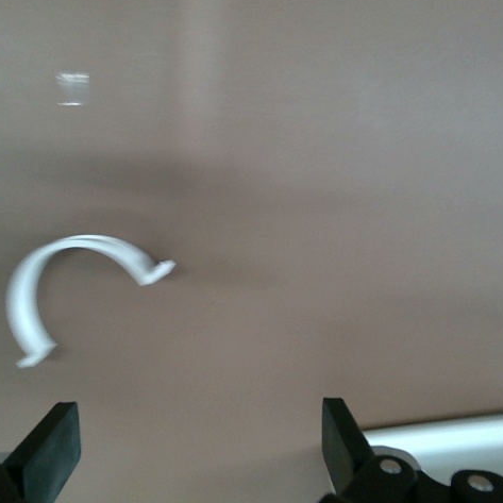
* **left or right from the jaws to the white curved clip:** Left
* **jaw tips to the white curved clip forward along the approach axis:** 27.9 centimeters
